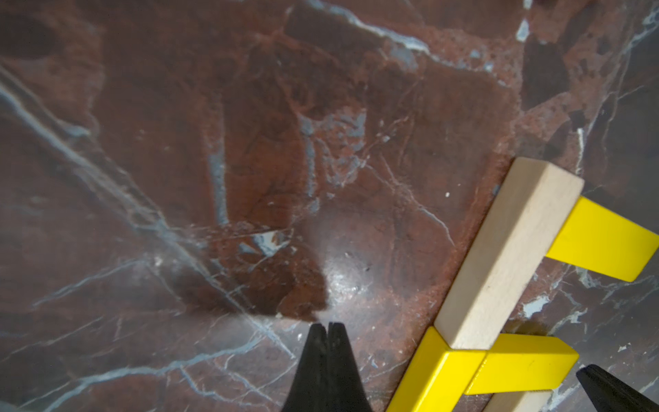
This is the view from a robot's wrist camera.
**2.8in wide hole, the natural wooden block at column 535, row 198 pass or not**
yes

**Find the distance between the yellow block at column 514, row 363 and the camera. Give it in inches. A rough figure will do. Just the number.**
5

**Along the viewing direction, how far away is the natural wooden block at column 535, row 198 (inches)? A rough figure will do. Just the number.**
4

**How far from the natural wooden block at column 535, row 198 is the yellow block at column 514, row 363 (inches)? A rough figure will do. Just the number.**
4

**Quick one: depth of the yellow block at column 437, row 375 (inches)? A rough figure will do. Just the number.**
5

